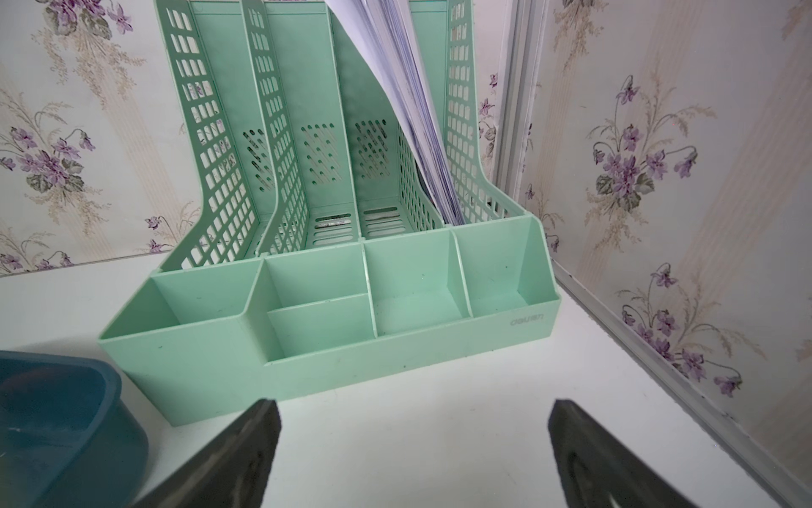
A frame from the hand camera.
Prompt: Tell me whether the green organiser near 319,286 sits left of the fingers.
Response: Yes.

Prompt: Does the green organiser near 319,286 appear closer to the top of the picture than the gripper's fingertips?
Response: Yes.

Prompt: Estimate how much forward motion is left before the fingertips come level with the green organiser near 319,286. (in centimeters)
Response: 15.3 cm.

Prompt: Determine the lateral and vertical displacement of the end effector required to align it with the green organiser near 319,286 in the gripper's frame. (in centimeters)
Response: 8.0 cm left / 5.2 cm down.

